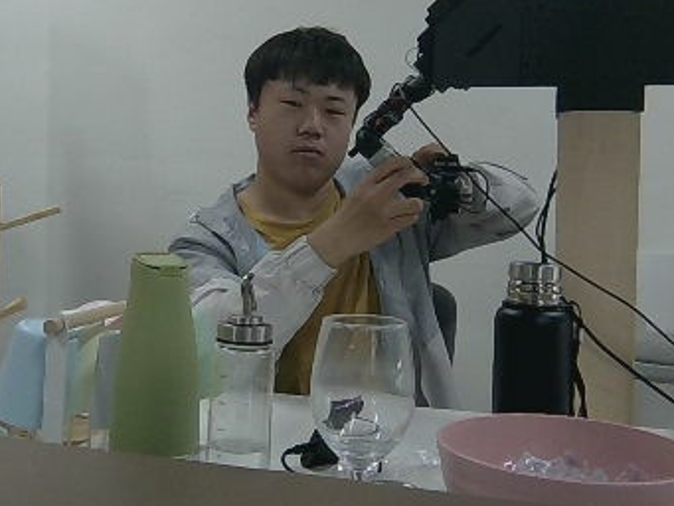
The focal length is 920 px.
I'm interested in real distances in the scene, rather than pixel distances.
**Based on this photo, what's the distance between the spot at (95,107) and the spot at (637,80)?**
187.2 centimeters

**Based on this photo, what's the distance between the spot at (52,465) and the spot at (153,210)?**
208.4 centimeters

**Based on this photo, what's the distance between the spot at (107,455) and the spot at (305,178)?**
88.9 centimeters

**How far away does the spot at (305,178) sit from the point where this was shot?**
147.2 centimeters

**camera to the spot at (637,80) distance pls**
112.2 centimeters

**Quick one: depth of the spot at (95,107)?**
264.5 centimeters

